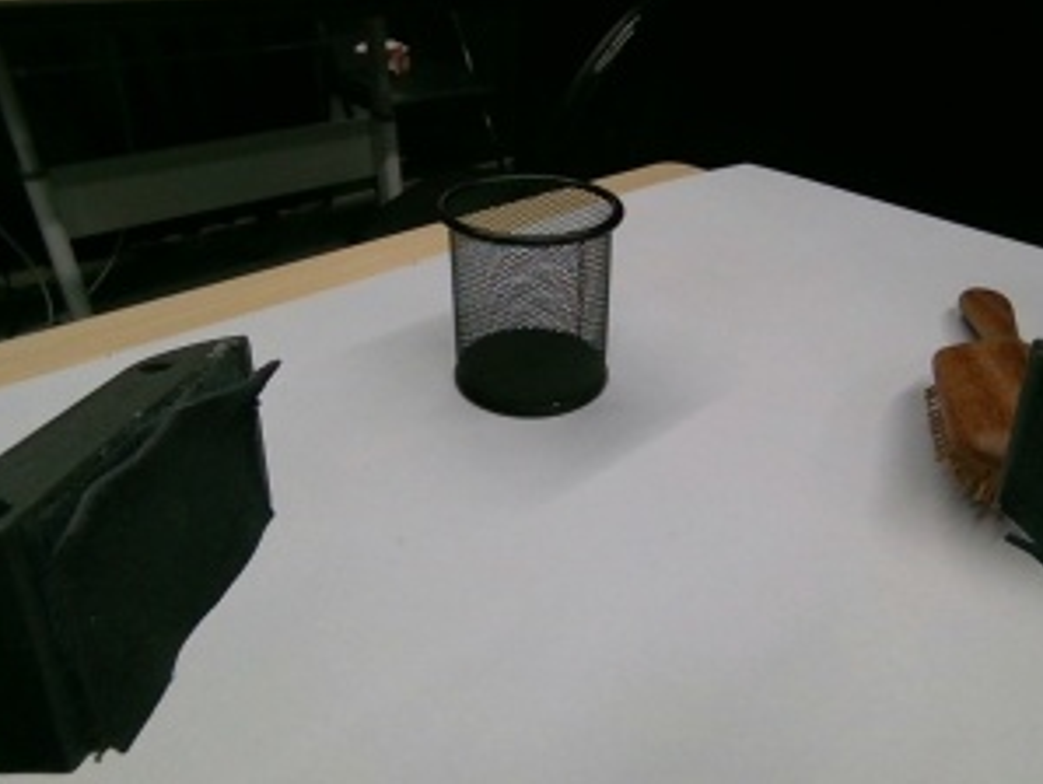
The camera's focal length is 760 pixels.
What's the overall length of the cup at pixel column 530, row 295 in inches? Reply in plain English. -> I'd say 5.0 inches.
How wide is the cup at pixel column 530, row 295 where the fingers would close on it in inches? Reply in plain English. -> Probably around 2.9 inches.
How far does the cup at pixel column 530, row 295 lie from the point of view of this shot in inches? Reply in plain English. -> It's 13.8 inches away.
